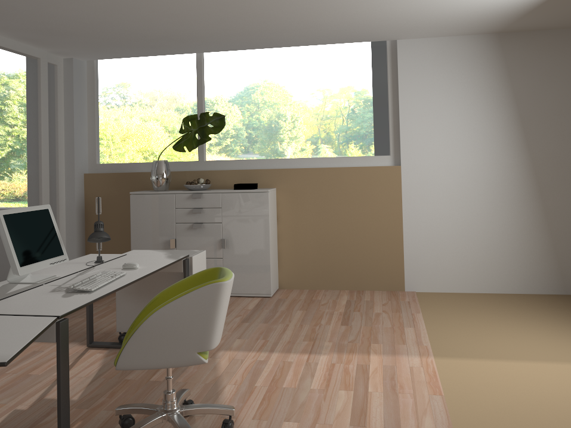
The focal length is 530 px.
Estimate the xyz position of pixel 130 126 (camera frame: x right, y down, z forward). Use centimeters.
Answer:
(-181, -103, 607)

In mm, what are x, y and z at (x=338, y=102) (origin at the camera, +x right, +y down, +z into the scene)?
(578, -1215, 5618)

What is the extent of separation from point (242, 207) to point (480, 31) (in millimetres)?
2981

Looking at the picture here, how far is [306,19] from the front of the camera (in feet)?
14.7

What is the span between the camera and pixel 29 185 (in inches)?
209

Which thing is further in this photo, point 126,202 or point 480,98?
point 126,202

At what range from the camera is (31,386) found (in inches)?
135

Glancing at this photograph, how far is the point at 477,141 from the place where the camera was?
17.4ft

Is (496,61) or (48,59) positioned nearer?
(496,61)

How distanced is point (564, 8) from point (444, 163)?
5.86 ft

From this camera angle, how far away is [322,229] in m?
5.67

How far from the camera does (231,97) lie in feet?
19.1

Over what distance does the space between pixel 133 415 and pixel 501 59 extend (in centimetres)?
456

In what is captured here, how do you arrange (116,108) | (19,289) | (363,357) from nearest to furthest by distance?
(19,289), (363,357), (116,108)

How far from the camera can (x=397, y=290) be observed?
18.3 feet

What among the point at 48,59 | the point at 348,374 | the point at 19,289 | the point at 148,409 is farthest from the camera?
the point at 48,59

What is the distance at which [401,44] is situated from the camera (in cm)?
533

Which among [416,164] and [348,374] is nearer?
[348,374]

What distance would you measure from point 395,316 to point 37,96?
4177mm

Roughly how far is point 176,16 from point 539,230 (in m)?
4.03

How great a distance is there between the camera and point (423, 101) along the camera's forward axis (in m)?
5.35

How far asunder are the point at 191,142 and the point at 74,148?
1401mm

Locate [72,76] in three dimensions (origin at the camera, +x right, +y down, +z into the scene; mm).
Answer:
(-2422, -1563, 5821)
